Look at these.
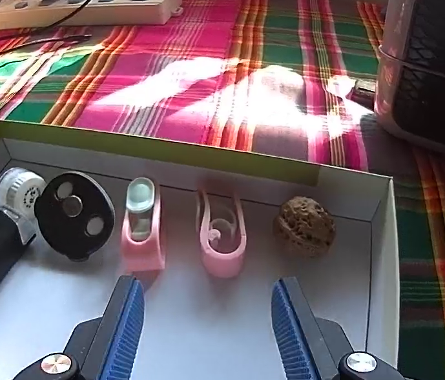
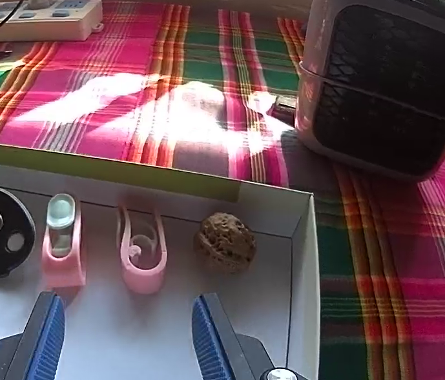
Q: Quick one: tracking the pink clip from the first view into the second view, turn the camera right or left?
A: Left
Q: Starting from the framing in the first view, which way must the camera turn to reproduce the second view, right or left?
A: Right
